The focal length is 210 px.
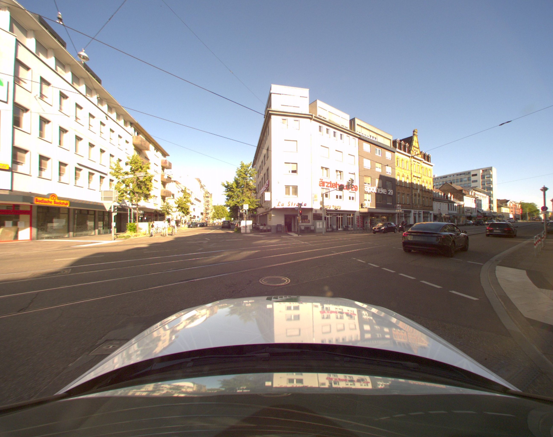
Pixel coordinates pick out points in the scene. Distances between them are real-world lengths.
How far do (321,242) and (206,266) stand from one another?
922 cm

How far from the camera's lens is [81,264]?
7290mm

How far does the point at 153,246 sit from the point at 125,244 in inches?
150

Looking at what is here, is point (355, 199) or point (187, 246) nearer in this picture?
point (187, 246)

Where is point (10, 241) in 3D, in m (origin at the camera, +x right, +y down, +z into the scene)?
(-19.09, 1.66, 14.64)

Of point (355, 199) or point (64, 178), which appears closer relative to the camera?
point (64, 178)

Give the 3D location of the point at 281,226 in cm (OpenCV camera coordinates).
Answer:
(9, 125, 2713)

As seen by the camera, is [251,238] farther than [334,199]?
No

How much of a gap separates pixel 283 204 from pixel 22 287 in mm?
24090

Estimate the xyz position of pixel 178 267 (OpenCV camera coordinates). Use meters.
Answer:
(-3.26, 1.61, 6.65)

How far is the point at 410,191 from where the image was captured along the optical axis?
47.2m

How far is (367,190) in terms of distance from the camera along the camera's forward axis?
120 ft

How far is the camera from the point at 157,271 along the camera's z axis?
620cm

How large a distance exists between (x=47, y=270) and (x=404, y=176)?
5341 cm

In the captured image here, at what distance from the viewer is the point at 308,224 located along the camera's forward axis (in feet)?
93.3

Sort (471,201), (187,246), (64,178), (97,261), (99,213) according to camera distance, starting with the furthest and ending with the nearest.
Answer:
(471,201) > (99,213) > (64,178) > (187,246) > (97,261)

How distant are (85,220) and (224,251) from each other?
2084 centimetres

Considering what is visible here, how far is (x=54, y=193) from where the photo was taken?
1762 centimetres

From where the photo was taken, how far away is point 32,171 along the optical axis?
616 inches

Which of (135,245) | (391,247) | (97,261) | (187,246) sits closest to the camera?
(97,261)

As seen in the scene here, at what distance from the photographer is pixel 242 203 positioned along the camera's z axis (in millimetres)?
29867

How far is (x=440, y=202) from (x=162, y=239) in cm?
6885

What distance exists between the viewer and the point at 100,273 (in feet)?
19.4
